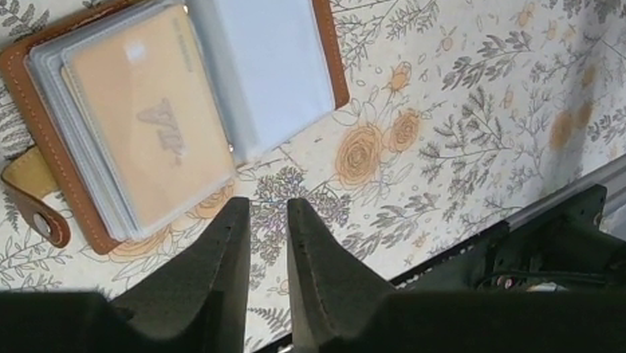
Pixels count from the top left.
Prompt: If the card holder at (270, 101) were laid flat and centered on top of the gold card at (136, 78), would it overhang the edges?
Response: Yes.

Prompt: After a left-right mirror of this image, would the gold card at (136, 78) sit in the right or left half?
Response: Right.

